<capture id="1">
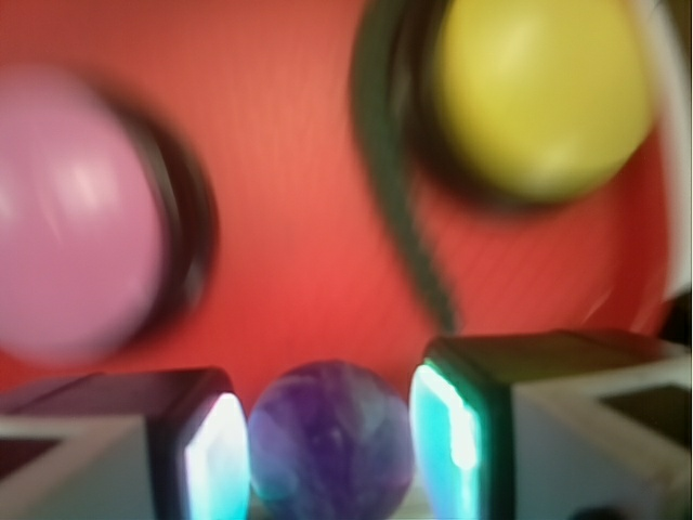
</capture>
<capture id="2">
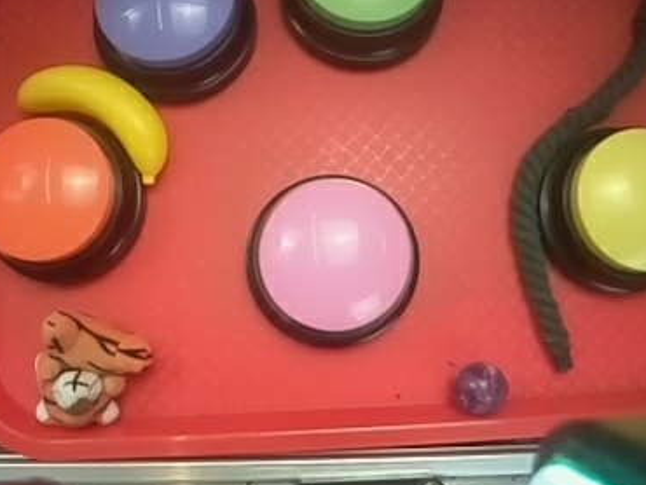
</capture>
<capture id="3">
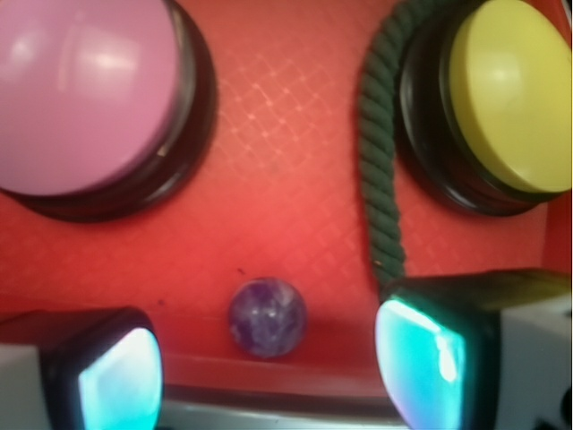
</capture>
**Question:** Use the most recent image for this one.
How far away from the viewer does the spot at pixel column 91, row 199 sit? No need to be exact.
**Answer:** 8 centimeters

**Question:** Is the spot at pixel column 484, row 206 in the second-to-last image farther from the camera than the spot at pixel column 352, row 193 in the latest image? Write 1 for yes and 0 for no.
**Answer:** 1

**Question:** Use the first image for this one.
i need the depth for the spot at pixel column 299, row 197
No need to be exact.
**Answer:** 12 centimeters

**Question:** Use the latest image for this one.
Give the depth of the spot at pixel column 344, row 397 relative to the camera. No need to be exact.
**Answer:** 10 centimeters

